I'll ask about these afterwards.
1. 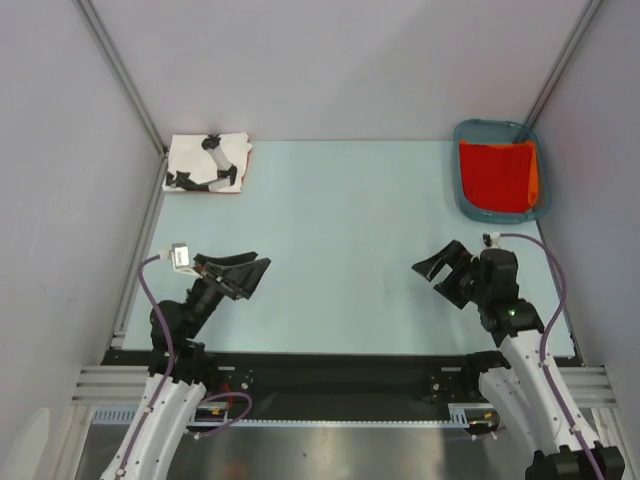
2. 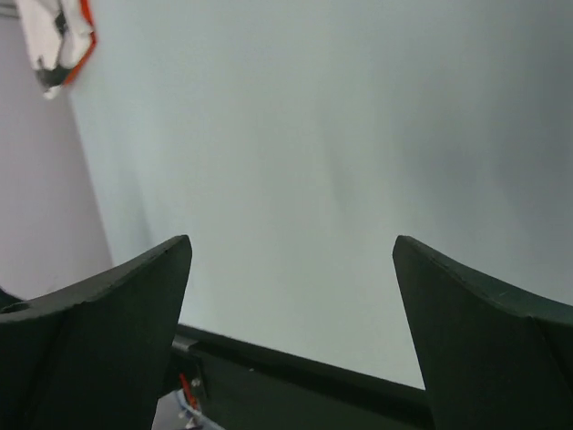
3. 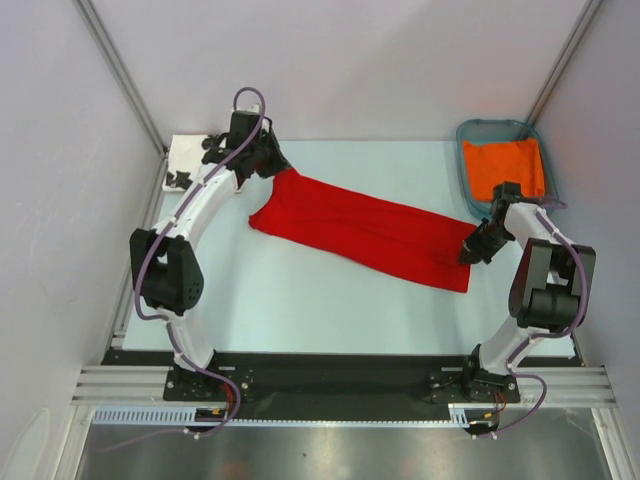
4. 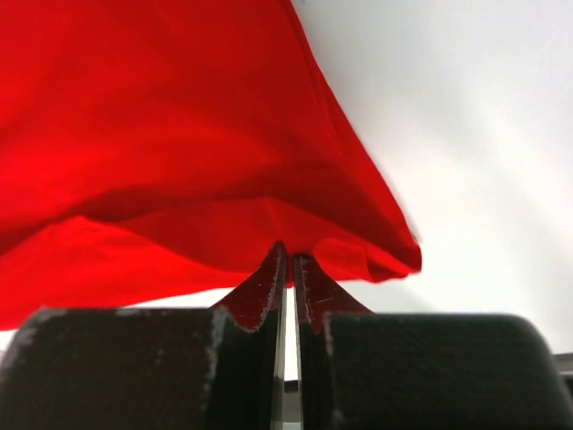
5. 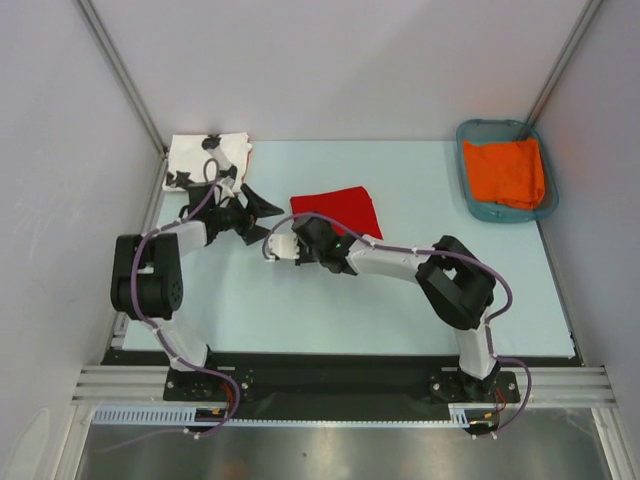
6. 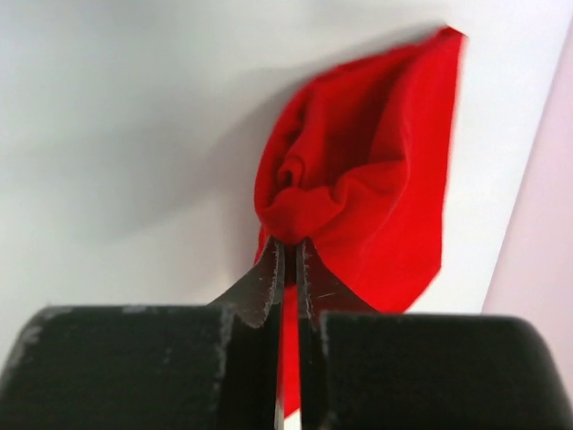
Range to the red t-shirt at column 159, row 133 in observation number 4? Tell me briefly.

About 18.4 centimeters from the camera.

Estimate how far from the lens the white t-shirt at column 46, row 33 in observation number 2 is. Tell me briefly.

Roughly 60.2 centimeters.

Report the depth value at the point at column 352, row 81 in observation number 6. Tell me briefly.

Estimated at 20.4 centimeters.

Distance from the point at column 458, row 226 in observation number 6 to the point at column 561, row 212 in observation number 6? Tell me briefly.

I get 14.3 centimeters.

